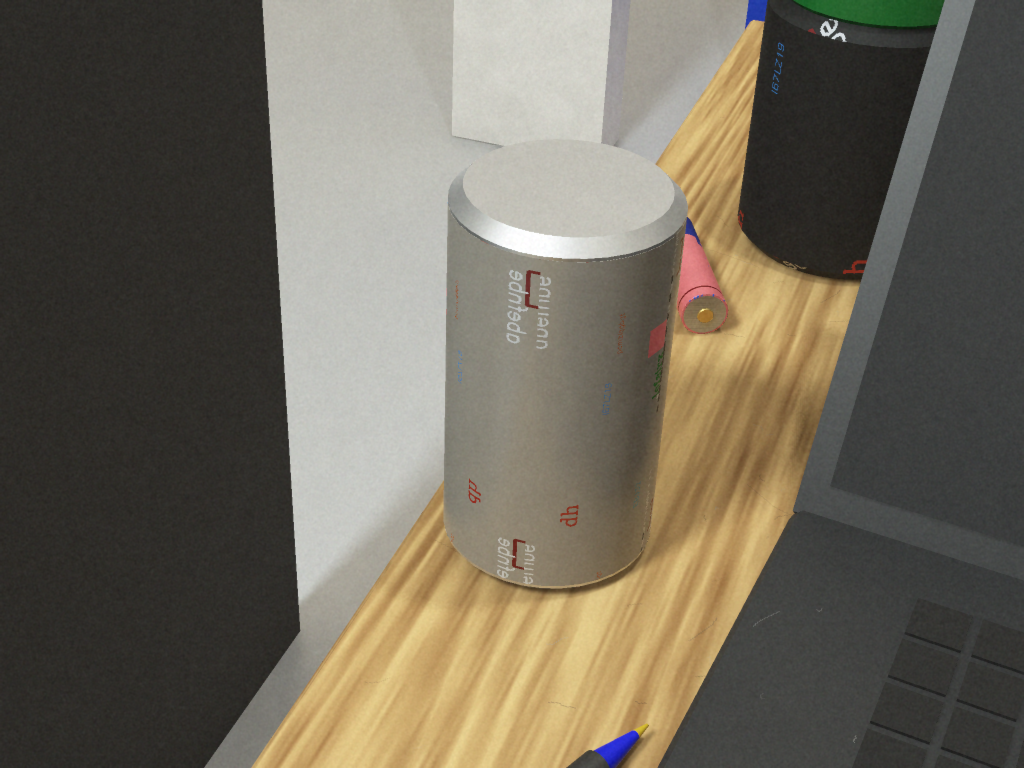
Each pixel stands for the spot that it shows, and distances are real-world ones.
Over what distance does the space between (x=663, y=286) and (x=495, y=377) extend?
0.052 metres

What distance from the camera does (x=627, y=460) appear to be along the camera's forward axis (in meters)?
0.431

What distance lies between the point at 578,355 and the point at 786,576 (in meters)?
0.101

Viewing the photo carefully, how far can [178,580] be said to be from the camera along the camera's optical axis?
1050mm

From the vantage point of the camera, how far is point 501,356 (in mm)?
407

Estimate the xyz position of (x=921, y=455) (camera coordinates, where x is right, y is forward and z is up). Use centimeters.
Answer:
(12.6, 46.0, -2.2)

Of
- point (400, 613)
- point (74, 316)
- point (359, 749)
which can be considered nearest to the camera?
point (359, 749)

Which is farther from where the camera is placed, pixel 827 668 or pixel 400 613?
pixel 400 613

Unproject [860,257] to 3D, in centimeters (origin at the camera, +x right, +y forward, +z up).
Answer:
(14.0, 60.2, 5.1)

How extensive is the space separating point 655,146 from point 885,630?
172.8 cm

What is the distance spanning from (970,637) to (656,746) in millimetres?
98

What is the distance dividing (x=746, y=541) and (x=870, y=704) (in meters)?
0.084

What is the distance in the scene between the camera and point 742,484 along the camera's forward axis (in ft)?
1.643

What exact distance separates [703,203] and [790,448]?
0.589 feet

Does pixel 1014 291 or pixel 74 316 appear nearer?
pixel 1014 291

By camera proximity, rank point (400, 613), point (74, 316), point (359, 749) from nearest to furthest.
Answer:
point (359, 749), point (400, 613), point (74, 316)

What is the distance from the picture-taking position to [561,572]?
1.463ft

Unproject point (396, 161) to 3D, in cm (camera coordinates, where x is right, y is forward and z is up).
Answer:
(-15.7, 203.8, 30.3)

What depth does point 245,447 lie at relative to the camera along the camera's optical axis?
1.104 m

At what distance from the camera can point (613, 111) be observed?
2050 millimetres

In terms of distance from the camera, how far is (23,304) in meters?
0.801

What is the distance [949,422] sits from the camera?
457mm
